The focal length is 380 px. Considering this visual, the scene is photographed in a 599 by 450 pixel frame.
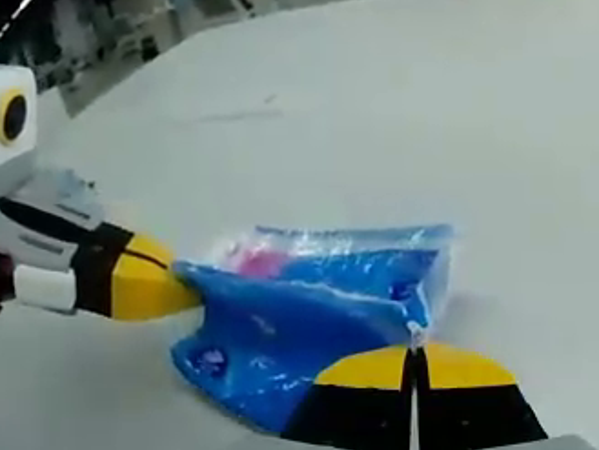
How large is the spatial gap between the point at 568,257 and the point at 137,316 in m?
0.220

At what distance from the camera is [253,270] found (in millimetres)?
211

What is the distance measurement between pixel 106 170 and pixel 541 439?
533 millimetres

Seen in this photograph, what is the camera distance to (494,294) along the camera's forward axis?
0.172 m

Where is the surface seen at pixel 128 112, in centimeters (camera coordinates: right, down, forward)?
(-33.7, -19.5, 66.2)

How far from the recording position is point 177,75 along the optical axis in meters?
0.748

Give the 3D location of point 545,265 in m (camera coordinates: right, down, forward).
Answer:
(0.125, 0.025, 0.170)

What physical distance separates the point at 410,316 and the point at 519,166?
0.160 meters

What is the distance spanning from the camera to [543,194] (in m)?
0.204

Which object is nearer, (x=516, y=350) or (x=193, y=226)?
(x=516, y=350)

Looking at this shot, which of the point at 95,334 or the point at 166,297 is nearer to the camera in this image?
the point at 166,297

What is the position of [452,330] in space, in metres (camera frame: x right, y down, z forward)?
(0.069, 0.052, 0.168)

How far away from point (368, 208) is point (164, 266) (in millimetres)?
136

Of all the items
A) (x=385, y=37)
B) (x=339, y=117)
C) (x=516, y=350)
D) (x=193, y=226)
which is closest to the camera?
(x=516, y=350)

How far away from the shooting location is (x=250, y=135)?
1.292 feet

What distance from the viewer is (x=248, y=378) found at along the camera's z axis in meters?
0.171

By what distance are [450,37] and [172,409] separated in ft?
1.700

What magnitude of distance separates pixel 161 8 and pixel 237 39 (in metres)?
3.864

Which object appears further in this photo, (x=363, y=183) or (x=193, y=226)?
(x=193, y=226)

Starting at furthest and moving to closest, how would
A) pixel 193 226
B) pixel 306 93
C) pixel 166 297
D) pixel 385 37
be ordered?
pixel 385 37 > pixel 306 93 > pixel 193 226 > pixel 166 297

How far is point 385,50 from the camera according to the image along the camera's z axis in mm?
474

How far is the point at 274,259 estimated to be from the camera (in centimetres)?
21.1

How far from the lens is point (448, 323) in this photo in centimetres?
17.2
